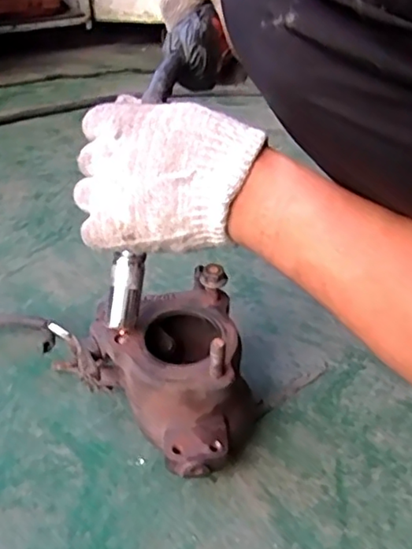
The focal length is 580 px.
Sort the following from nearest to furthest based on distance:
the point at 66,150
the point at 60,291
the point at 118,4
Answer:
1. the point at 60,291
2. the point at 66,150
3. the point at 118,4

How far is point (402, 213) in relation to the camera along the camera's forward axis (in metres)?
0.333

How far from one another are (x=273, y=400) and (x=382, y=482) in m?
0.113

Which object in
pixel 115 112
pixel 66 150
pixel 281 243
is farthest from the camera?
pixel 66 150

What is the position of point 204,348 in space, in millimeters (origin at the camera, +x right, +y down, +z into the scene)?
(-1, 58, 455)

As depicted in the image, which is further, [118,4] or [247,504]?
[118,4]

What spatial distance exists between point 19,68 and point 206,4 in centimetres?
131.4

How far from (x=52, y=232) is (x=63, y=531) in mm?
459

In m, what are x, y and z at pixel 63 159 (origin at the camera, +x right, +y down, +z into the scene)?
(-0.245, -0.198, 1.010)

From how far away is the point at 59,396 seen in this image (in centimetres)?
50.1

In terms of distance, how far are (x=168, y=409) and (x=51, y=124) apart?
932 millimetres

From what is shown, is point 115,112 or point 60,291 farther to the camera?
point 60,291

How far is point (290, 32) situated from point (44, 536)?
34.1 centimetres

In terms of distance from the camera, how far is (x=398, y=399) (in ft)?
1.636

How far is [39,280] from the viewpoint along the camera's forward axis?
0.668 metres

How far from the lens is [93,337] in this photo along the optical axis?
1.415ft

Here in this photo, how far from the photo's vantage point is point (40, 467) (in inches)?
17.20

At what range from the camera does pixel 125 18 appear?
1.844 metres

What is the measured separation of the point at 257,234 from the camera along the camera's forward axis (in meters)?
0.359

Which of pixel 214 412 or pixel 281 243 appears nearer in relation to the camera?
pixel 281 243

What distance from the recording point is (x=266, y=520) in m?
0.396

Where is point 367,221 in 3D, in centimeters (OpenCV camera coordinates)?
(9.0, -2.9, 32.3)

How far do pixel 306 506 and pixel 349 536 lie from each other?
0.034 meters
